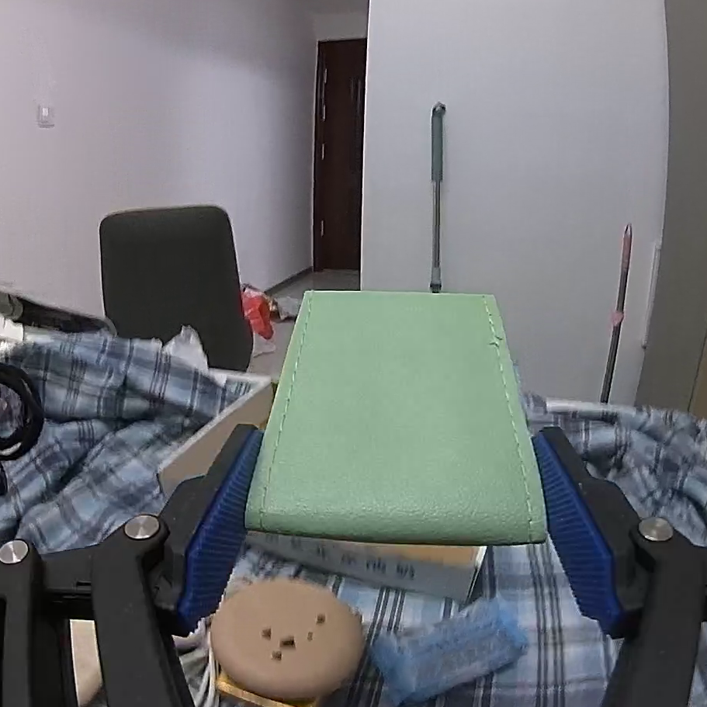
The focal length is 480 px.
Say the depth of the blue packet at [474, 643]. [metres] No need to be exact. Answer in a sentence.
The estimated depth of the blue packet at [474, 643] from the camera is 0.21 m.
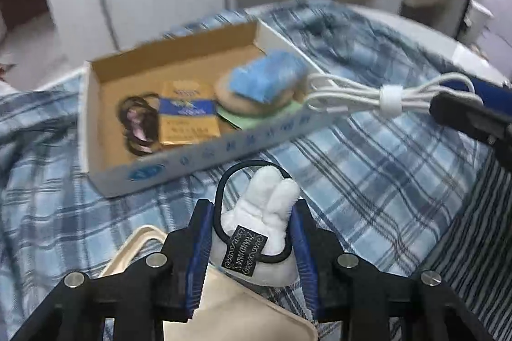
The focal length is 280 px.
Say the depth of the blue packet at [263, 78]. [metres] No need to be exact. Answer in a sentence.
The estimated depth of the blue packet at [263, 78] from the camera is 0.25 m.
